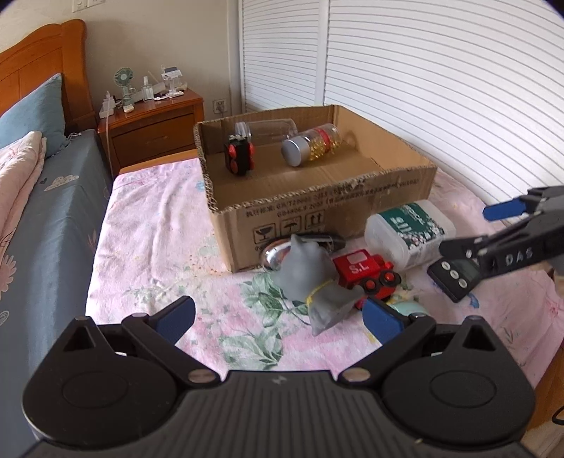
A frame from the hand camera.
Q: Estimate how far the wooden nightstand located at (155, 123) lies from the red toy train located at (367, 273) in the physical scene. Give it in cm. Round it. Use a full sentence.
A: Going straight from the red toy train located at (367, 273) to the wooden nightstand located at (155, 123) covers 106 cm.
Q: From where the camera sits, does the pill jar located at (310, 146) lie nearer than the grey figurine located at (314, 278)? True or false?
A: false
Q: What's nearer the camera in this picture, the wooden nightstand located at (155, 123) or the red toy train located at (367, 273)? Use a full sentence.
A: Depth-wise, of the wooden nightstand located at (155, 123) and the red toy train located at (367, 273), the nearer is the red toy train.
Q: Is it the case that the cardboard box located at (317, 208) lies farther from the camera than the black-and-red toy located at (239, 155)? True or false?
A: false
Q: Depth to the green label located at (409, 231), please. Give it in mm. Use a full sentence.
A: The camera is separated from the green label located at (409, 231) by 232 mm.
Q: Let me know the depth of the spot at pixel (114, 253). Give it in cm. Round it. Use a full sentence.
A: The spot at pixel (114, 253) is at a depth of 27 cm.
